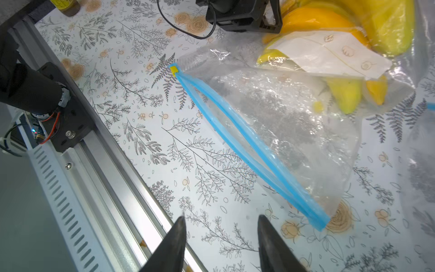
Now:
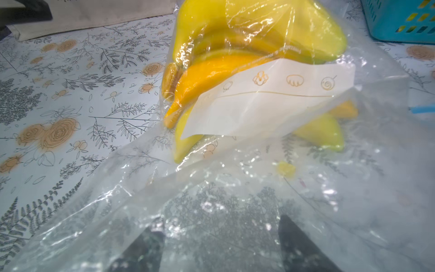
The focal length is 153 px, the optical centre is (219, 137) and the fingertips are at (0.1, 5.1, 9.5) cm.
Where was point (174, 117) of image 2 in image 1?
[270, 38]
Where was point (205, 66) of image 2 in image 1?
[312, 12]
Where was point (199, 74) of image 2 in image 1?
[304, 16]
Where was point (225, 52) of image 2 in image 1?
[332, 6]
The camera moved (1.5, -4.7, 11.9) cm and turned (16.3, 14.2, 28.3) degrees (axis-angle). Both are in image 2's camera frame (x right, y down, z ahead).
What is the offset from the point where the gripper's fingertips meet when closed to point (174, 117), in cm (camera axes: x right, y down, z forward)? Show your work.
In image 1: (270, 38)
Lens distortion: small, but non-square pixels can throw off triangulation
Depth ~ 16.5 cm
Right of the camera ~ -4.8 cm
Down from the camera ~ -2.0 cm
From the fingertips = (right, down, depth) - fingertips = (-4.8, -2.0, 16.5) - (0.1, 5.1, 9.5) = (-4.9, -7.1, 7.0) cm
Between the fingers? no
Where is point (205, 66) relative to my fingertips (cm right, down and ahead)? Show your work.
In image 1: (312, 12)
Lens distortion: small, but non-square pixels can throw off triangulation
Depth ~ 16.0 cm
Right of the camera ~ -1.4 cm
Down from the camera ~ -6.9 cm
From the fingertips = (right, down, depth) - fingertips = (-1.4, -6.9, 16.0) - (0.1, 5.1, 9.5) = (-1.5, -12.0, 6.5) cm
Between the fingers? no
